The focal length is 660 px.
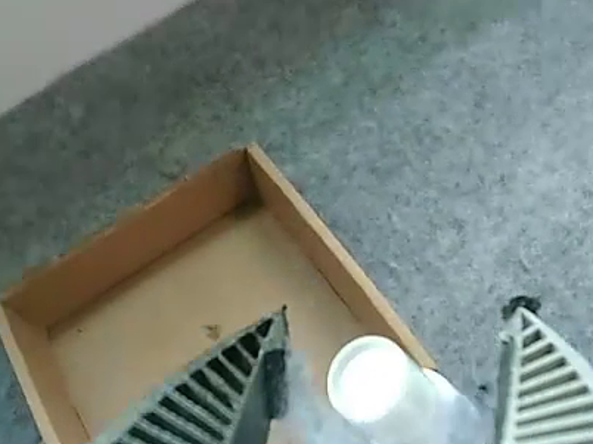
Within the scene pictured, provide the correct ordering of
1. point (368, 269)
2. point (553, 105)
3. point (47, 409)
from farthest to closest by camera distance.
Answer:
point (553, 105) → point (368, 269) → point (47, 409)

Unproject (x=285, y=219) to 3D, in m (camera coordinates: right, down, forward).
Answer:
(-0.006, -0.002, 0.356)

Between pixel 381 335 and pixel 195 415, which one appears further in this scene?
pixel 381 335

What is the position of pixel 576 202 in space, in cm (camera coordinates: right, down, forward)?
(14.7, -1.0, 35.0)

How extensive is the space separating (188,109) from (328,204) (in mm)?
119

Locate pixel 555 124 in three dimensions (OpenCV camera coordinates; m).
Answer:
(0.147, -0.055, 0.377)

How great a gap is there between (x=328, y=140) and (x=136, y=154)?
0.393 ft

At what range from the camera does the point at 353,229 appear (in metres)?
0.363

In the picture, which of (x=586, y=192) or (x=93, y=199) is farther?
(x=93, y=199)

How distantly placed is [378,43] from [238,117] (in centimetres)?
10.3

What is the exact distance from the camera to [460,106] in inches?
15.52

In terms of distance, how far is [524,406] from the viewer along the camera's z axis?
9.9cm

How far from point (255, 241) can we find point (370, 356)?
0.751ft

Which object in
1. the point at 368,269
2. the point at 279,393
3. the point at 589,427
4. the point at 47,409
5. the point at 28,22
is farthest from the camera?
the point at 28,22

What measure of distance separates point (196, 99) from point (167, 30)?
2.81 inches

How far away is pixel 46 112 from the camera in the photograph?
0.445m

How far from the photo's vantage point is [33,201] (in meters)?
0.409

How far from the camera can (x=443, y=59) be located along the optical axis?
1.362 feet

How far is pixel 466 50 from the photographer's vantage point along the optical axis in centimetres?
41.6

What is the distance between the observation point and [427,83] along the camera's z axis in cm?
40.7

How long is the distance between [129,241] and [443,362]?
6.73 inches

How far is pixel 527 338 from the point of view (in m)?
0.115

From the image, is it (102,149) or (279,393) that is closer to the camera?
(279,393)
